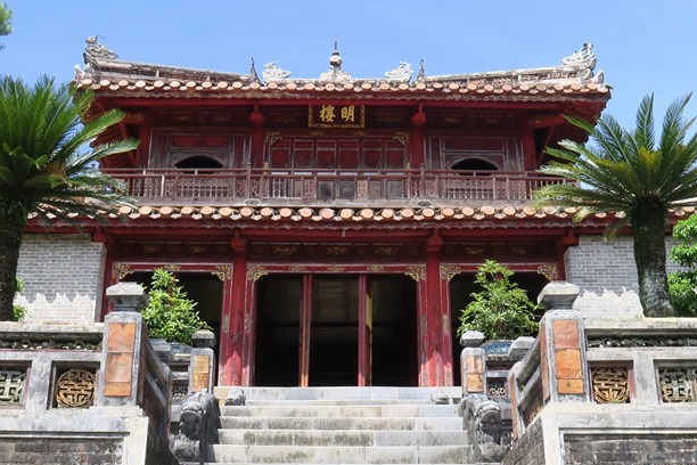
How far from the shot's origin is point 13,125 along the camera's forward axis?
921 cm

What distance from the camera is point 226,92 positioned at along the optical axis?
15228 mm

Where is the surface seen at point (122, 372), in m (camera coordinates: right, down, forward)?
(-1.73, 1.07, 6.82)

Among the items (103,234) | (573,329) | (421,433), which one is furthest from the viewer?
(103,234)

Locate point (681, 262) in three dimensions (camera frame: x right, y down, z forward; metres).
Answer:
(4.55, 0.41, 12.18)

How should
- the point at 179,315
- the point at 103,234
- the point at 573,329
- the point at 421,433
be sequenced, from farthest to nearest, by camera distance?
1. the point at 103,234
2. the point at 179,315
3. the point at 421,433
4. the point at 573,329

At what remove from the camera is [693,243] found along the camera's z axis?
12777 mm

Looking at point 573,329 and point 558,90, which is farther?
point 558,90

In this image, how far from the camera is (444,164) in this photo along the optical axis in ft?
53.6

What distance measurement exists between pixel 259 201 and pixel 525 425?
8.00 meters

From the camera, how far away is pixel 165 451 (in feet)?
24.7

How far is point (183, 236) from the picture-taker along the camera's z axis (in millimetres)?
14740

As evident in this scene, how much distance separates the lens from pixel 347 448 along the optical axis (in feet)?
28.8

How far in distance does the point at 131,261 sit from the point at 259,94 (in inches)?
141

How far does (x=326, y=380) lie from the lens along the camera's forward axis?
19.8 meters

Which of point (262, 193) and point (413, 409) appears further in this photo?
point (262, 193)

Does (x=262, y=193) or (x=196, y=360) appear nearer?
(x=196, y=360)

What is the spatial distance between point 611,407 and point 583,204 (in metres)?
5.91

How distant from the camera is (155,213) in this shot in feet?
45.5

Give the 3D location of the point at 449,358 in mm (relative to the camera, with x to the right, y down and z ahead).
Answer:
(1613, 2014, 14271)

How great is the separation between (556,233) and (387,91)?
147 inches

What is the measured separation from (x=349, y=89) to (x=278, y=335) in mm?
6413

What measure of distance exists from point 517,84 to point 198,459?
31.3 ft
